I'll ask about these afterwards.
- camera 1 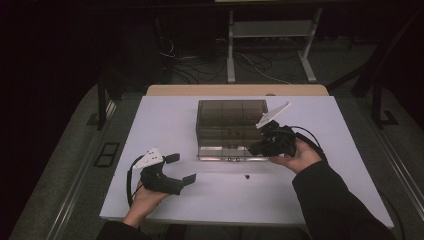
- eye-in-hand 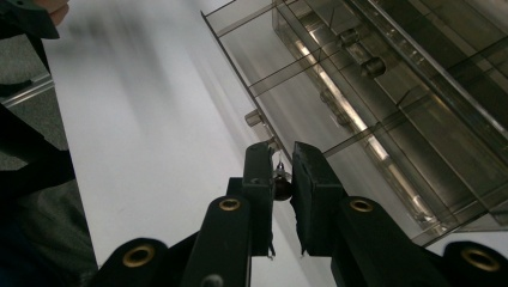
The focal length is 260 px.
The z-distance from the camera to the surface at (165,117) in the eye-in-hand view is 257 millimeters.
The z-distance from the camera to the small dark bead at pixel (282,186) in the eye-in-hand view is 89 millimeters.
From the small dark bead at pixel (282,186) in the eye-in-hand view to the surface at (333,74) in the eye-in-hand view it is 146 millimeters.
